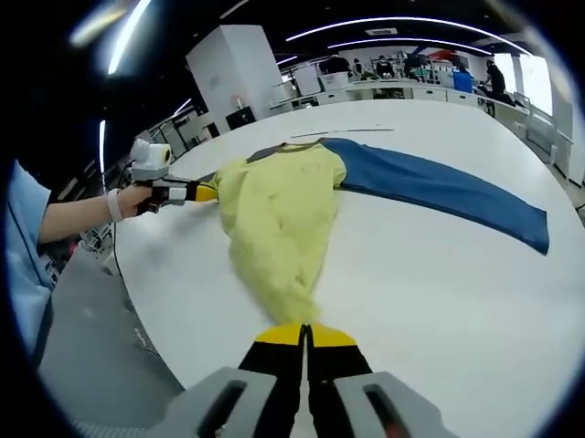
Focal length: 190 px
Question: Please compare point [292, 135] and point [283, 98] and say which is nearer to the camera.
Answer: Point [292, 135]

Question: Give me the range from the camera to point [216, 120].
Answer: 265.8cm

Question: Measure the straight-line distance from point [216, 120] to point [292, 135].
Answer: 303.6cm

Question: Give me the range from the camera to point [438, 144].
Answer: 26.9cm

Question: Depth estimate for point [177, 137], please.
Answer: 424.0cm

